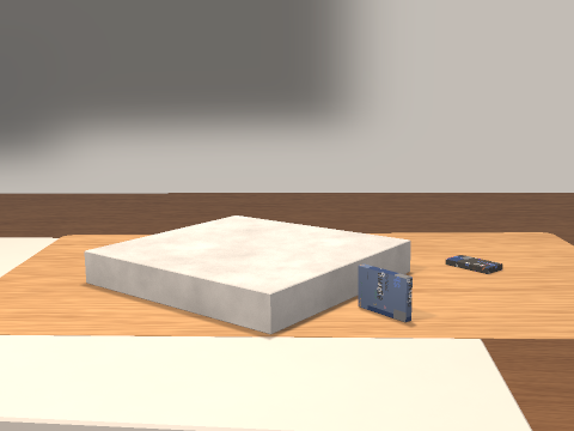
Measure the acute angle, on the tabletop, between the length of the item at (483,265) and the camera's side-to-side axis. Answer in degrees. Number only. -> 49
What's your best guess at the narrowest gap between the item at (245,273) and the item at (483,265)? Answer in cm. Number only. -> 5
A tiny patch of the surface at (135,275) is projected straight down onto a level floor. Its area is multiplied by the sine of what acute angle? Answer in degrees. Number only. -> 0
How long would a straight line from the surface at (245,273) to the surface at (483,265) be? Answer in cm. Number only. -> 28
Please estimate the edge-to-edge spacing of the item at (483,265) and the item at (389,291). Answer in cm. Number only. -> 17
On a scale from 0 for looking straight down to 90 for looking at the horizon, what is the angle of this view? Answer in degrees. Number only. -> 79
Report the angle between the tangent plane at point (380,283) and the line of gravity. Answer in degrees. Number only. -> 0
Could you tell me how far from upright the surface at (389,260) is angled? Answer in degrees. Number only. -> 0
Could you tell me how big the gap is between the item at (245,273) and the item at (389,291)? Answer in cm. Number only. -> 2
